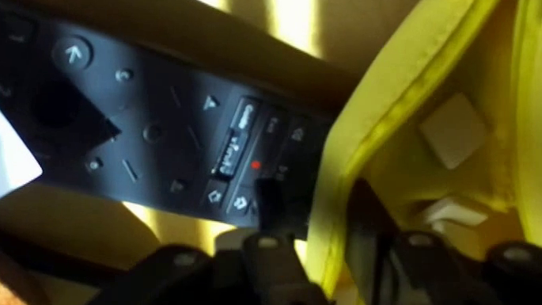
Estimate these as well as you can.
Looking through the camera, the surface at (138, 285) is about 11 centimeters away.
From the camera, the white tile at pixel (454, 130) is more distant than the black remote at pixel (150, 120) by 2 centimeters.
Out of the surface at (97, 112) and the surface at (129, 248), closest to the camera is the surface at (97, 112).
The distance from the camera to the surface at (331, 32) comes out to 19 centimeters.
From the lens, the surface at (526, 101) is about 17 centimeters away.
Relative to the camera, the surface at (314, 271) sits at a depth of 16 centimeters.
